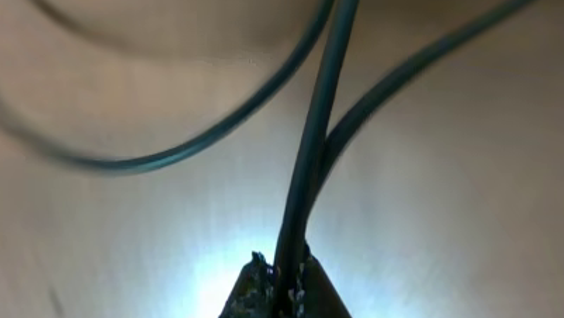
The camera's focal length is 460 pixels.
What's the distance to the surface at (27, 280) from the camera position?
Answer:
Around 21 cm.
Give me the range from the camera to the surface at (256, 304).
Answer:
Around 8 cm.
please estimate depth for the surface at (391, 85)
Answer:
Around 19 cm.
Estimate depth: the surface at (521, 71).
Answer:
Around 18 cm.
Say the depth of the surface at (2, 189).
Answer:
Around 20 cm.
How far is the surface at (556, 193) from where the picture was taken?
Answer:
Around 19 cm.
